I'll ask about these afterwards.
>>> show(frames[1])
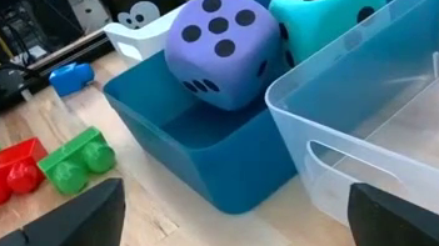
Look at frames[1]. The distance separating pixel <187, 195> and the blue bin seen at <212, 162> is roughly 7.9cm.
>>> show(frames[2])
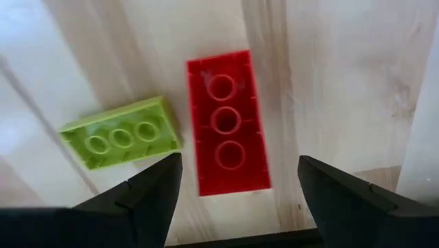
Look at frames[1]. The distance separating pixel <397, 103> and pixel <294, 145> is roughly 13.1cm.
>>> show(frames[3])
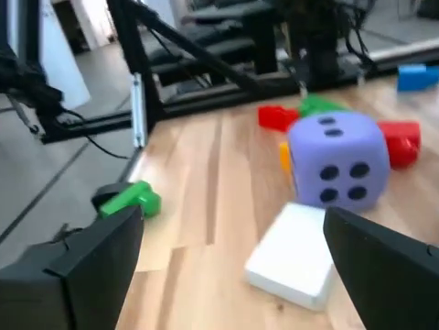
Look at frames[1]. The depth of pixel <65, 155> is 36.7cm.
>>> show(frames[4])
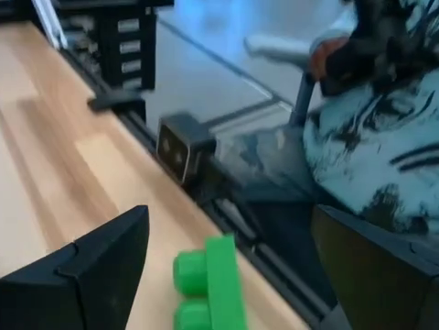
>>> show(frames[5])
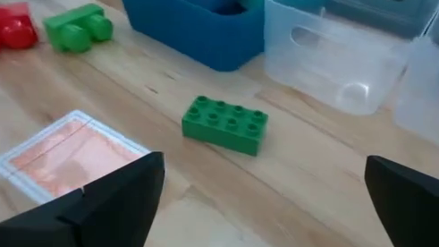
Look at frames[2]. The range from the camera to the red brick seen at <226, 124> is 10.6cm.
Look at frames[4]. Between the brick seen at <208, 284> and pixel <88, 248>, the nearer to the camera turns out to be pixel <88, 248>.
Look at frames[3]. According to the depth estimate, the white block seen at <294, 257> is 24.3cm from the camera.
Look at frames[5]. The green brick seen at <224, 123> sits 23.3cm from the camera.
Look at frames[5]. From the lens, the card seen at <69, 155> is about 20.9cm away.
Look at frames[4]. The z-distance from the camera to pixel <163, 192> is 25.1cm.
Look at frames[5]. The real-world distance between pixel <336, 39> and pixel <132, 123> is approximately 18.9cm.
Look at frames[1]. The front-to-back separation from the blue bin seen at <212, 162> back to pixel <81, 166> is 12.6cm.
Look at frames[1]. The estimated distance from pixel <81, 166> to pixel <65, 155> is 1.8cm.
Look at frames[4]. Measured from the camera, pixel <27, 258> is 19.2cm away.
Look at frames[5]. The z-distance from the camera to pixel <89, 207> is 6.8cm.
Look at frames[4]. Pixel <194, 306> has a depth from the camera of 16.0cm.
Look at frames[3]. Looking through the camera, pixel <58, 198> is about 206.7cm away.
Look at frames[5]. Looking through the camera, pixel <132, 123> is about 25.8cm away.
